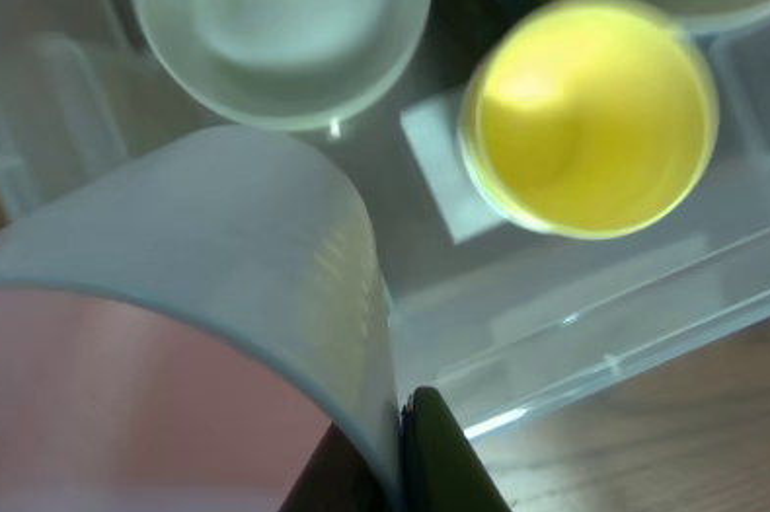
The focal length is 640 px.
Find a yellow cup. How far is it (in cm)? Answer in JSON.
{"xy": [591, 106], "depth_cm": 26.3}
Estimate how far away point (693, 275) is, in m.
0.331
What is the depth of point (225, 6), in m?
0.296
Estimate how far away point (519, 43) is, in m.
0.204
